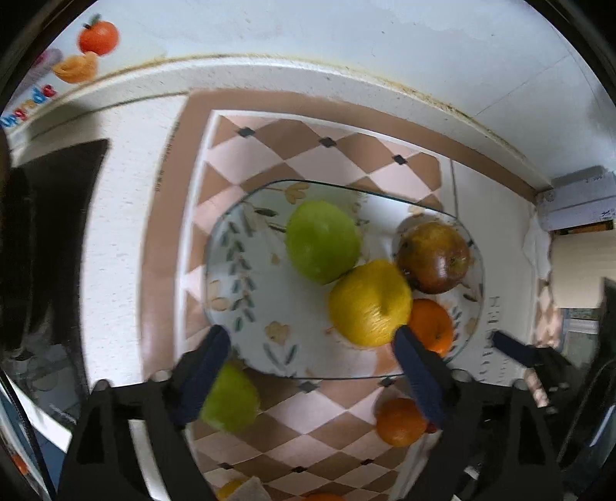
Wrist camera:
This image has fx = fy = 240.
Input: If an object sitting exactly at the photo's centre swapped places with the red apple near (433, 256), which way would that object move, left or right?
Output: right
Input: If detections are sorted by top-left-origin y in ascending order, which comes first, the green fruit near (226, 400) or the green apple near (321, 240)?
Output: the green apple
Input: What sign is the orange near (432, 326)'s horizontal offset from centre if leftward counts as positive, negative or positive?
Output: negative
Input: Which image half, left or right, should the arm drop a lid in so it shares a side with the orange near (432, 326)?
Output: right
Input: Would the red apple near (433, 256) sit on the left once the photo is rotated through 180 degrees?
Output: yes
